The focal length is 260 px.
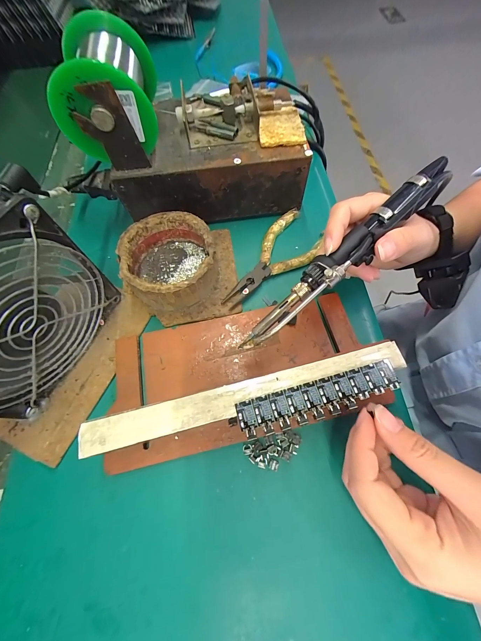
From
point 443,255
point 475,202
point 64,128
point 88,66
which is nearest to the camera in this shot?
point 88,66

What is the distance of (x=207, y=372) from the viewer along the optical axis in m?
0.215

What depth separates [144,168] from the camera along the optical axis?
8.61 inches

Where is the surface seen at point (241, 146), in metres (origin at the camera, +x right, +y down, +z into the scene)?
(0.000, -0.158, 0.228)

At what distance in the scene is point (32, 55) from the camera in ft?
1.444

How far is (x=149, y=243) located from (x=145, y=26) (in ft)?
1.673

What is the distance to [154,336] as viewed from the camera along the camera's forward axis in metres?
0.227

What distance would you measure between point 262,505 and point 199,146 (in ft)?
0.957

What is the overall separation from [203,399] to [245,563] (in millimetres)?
106

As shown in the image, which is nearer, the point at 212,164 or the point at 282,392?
the point at 282,392

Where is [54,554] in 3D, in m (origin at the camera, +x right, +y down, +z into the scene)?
(-0.122, 0.153, 0.182)

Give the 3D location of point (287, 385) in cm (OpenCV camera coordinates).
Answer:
(3.1, 4.3, 17.7)

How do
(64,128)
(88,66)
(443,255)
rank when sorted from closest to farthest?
(88,66), (64,128), (443,255)

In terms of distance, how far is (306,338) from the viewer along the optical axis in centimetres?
22.2

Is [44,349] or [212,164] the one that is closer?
[44,349]

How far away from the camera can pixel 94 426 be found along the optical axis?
0.566 ft

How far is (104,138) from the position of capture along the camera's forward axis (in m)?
0.192

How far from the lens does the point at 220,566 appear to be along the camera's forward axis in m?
0.176

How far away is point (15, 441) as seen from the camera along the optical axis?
206mm

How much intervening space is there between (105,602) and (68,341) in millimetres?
169

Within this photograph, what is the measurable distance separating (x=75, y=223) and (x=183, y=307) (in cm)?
17.0

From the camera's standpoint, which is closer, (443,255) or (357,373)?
(357,373)

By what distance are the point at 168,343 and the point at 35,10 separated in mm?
599
